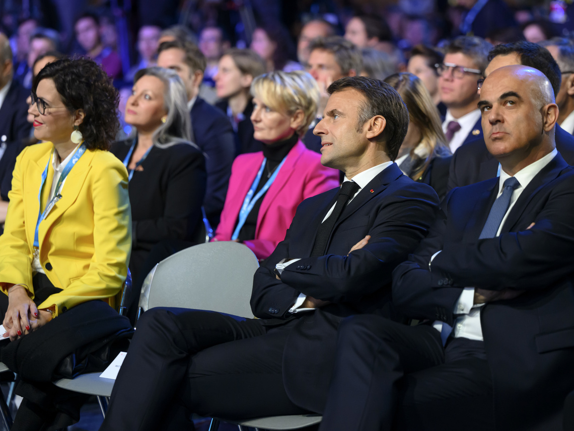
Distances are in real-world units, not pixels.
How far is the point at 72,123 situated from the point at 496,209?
2.25 m

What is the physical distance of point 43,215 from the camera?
19.2 feet

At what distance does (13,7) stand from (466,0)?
6.66m

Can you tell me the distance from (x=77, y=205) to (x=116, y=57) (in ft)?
33.0

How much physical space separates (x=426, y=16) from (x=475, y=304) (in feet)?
42.5

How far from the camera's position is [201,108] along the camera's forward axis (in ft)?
33.6

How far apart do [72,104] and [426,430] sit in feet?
8.90

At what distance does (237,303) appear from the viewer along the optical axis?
5686 mm

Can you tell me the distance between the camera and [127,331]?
5.43 m

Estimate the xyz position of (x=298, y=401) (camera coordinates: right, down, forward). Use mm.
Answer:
(37, 596, 4383)

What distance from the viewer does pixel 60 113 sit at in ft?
19.8

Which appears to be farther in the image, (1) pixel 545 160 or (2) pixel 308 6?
(2) pixel 308 6

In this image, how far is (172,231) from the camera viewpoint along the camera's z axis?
7.40m

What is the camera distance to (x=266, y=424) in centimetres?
431

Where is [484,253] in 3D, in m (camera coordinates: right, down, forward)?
(0.61, 0.12, 4.20)

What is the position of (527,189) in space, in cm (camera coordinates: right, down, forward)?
(81, -9, 460)

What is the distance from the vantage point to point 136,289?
23.0 ft

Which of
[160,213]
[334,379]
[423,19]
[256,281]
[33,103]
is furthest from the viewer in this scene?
[423,19]

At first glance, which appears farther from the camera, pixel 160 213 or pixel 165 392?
pixel 160 213

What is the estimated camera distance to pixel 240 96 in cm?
1140

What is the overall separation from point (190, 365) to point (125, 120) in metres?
3.71

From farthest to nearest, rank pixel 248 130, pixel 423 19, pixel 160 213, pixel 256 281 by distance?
pixel 423 19 → pixel 248 130 → pixel 160 213 → pixel 256 281

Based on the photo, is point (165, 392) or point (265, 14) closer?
point (165, 392)
